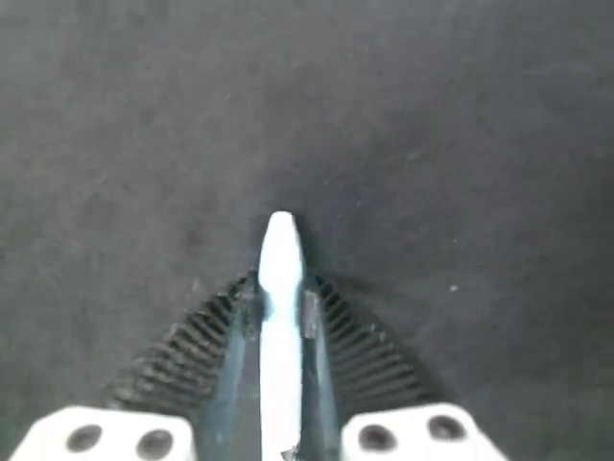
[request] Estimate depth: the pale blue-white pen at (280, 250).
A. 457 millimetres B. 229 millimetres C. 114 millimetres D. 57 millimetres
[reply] C.
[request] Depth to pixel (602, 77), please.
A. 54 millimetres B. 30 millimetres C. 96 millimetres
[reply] C.
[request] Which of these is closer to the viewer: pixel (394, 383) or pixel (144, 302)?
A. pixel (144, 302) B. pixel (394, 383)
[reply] B.
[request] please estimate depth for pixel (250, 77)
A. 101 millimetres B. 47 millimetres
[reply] A.
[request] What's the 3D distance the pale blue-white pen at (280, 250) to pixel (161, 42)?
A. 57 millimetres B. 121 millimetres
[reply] A.
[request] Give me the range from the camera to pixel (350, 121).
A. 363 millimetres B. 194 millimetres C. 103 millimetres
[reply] C.
